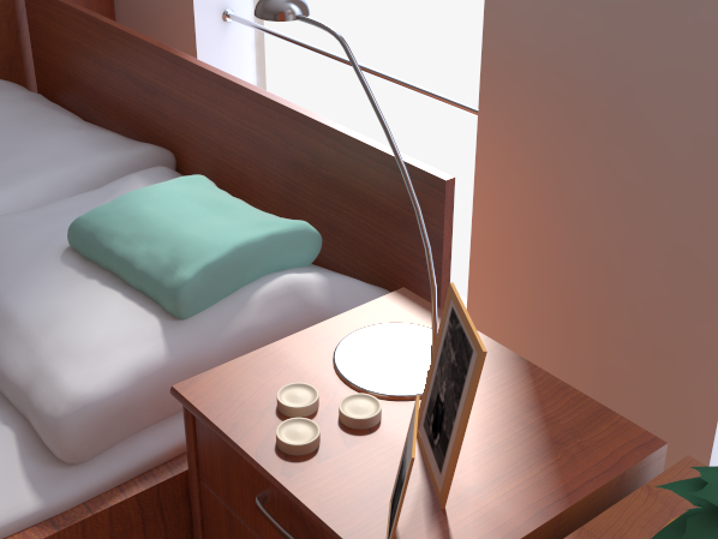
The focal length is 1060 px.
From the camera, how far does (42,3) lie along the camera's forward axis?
238 centimetres

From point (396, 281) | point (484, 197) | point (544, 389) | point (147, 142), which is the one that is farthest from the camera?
point (147, 142)

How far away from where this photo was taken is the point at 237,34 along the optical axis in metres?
2.46

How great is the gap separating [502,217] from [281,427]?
0.73 m

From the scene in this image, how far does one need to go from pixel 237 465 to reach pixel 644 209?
0.71 m

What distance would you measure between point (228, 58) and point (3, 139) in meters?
0.62

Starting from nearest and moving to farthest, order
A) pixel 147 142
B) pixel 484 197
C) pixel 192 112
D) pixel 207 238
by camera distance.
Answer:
pixel 207 238, pixel 484 197, pixel 192 112, pixel 147 142

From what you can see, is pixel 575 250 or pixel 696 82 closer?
pixel 696 82

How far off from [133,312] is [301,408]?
1.20 feet

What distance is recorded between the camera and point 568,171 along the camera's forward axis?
1.64 m

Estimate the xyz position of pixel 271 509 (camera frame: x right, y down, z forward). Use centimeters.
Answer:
(-10, 27, 121)

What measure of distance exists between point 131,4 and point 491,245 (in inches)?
49.2

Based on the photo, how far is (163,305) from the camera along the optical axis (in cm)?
147

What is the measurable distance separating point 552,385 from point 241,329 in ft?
1.44

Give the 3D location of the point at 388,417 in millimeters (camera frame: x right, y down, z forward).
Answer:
(34, 170, 1234)

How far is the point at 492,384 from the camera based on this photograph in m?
1.29

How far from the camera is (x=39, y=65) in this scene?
2511 millimetres

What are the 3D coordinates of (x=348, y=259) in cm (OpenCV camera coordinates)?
(-2, -2, 173)

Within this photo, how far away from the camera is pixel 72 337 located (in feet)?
4.70

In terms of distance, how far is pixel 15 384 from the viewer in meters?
1.40

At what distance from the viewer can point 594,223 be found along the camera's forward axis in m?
1.63

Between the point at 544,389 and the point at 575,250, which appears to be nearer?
the point at 544,389
